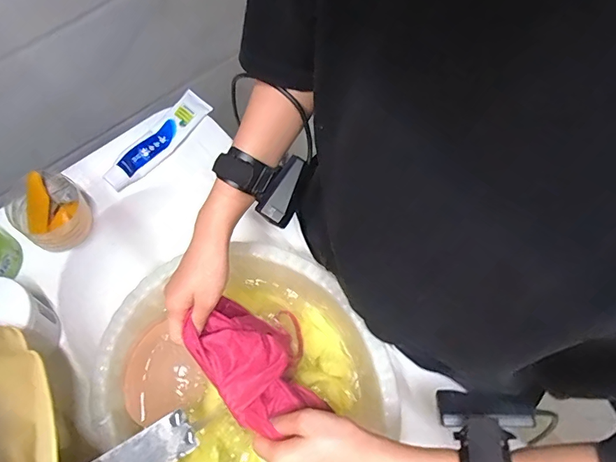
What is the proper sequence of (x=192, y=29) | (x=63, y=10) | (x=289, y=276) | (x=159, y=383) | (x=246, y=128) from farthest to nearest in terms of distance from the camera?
(x=192, y=29)
(x=63, y=10)
(x=289, y=276)
(x=159, y=383)
(x=246, y=128)

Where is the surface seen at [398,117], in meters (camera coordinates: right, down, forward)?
(0.060, -0.076, 0.293)

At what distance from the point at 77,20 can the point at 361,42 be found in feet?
2.290

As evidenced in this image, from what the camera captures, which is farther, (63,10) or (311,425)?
(63,10)

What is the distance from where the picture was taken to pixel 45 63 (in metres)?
0.756

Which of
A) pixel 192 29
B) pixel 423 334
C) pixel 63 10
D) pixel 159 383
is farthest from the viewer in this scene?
pixel 192 29

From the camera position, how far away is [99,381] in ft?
1.682

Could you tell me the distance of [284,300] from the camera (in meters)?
0.625

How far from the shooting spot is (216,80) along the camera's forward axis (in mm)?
1122

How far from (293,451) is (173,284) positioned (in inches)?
7.64

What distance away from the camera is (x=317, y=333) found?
1.994 ft

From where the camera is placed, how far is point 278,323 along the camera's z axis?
24.07 inches

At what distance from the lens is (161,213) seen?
687 mm

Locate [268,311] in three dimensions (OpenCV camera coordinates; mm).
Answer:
(-58, 115, 625)

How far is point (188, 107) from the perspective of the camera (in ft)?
2.183

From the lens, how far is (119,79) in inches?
35.63

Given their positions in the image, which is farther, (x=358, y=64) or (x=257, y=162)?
(x=257, y=162)

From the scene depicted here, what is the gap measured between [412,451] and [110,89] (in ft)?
2.937

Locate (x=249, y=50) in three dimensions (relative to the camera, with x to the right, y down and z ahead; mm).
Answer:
(-54, -167, 390)

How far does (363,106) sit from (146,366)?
44.5 cm

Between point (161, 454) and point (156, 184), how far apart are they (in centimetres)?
40.7

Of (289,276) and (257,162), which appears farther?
(289,276)

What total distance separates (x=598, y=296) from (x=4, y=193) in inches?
41.83
